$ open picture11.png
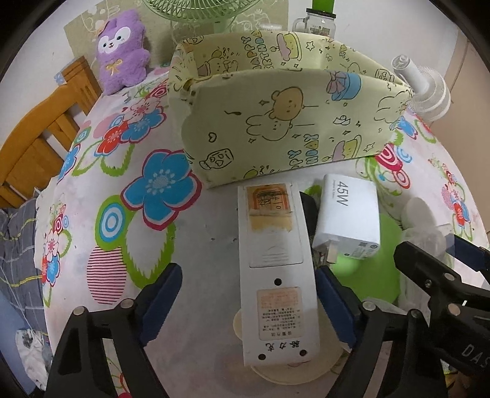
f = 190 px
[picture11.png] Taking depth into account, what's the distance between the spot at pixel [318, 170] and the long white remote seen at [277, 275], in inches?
4.3

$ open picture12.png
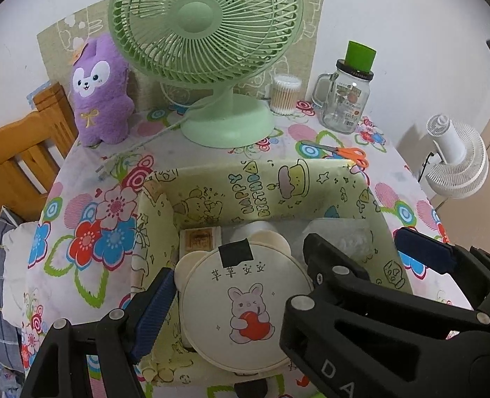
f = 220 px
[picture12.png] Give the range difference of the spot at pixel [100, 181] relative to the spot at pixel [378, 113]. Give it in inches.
-9.3

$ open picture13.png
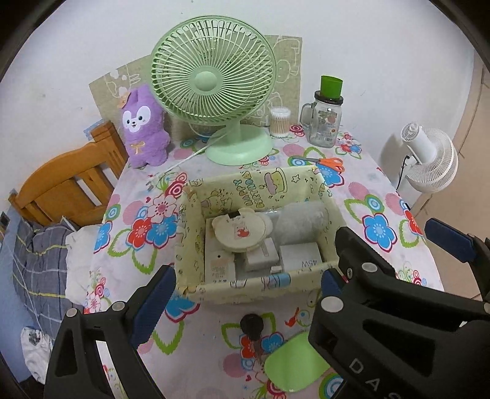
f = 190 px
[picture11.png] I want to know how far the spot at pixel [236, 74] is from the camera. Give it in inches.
2.8

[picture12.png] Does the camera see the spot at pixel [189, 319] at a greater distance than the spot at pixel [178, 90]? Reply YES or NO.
NO.

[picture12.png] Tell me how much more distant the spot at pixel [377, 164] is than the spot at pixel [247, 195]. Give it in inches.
5.6

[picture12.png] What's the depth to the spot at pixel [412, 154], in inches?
27.4

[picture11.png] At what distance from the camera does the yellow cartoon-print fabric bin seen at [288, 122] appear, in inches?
4.2

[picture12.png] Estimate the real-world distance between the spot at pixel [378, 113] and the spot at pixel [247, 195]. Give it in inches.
22.9

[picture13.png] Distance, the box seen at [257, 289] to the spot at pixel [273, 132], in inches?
17.0

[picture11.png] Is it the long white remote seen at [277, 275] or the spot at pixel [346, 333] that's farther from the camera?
long white remote seen at [277, 275]

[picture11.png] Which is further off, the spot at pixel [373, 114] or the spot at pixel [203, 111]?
spot at pixel [373, 114]

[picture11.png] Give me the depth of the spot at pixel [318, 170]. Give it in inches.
6.5

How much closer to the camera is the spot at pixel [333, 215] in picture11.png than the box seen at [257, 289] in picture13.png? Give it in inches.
2.1

